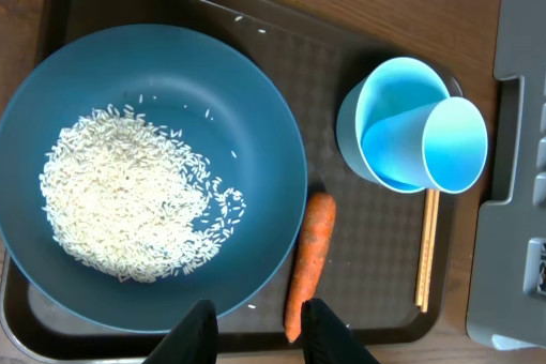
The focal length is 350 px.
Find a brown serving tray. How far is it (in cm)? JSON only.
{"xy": [315, 57], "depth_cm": 32.4}
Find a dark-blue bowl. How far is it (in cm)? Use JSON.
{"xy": [163, 62], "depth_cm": 25.0}
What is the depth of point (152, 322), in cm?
23.4
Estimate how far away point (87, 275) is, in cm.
23.7
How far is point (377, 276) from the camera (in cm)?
36.1
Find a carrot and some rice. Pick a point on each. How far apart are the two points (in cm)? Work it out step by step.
Carrot: at (319, 213), depth ~ 30.2 cm
Rice: at (124, 177), depth ~ 25.4 cm
Difference in the image plane ~ 15.3 cm
Depth difference = 30.2 - 25.4 = 4.8 cm
Distance = sqrt(difference in the image plane**2 + depth difference**2) = sqrt(15.3**2 + 4.8**2) = 16.0 cm
